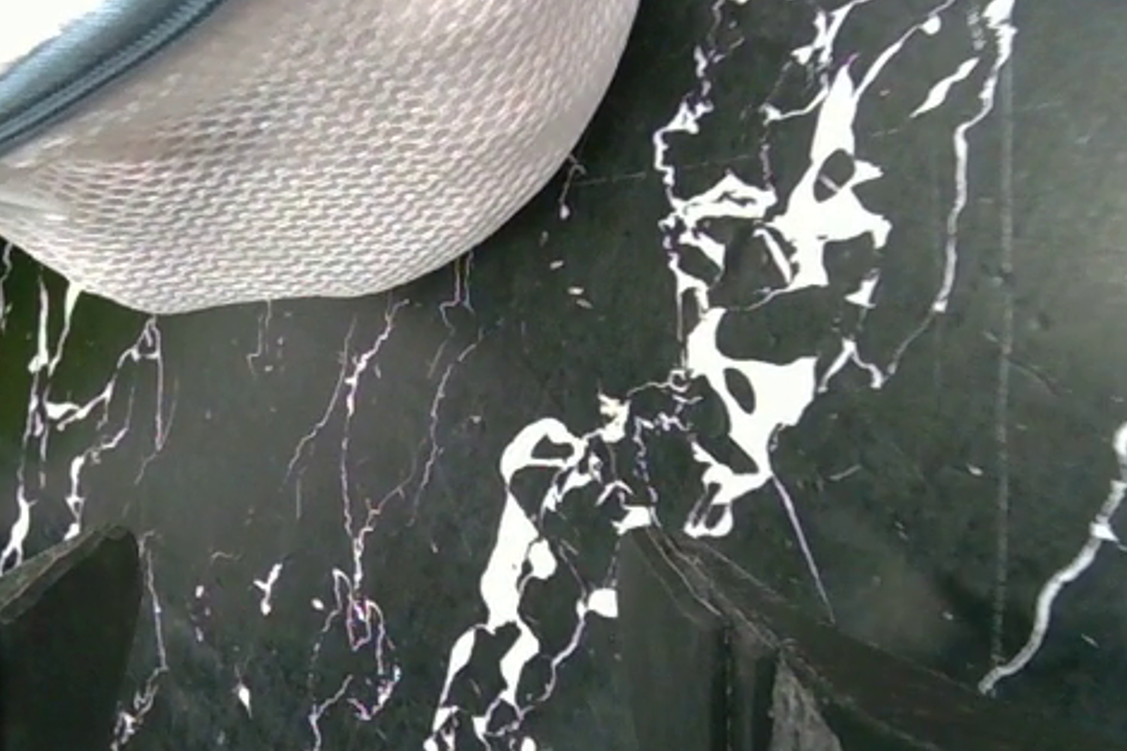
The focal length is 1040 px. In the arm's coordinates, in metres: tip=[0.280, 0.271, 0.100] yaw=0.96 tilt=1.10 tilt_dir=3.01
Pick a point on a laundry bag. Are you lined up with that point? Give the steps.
Laundry bag: at (238, 56)
Where the gripper would land if it went straight down: (657, 517)
Offset right in the image: about 0.004 m
Offset up in the image: about 0.063 m
Image right, in the arm's axes = (cos(yaw), sin(yaw)) = (cos(0.96), sin(0.96)) = (0.574, 0.819)
Image up, in the arm's axes = (-sin(yaw), cos(yaw)) = (-0.819, 0.574)
Move = offset right * image right + offset up * image up = 0.004 * (0.574, 0.819) + 0.063 * (-0.819, 0.574) = (-0.049, 0.039) m
Goal = tip + move = (0.280, 0.271) + (-0.049, 0.039) = (0.231, 0.310) m
Distance to move = sqrt((-0.049)^2 + 0.039^2) = 0.063 m
Lined up (within 0.02 m)? 0.063 >= 0.02, so no
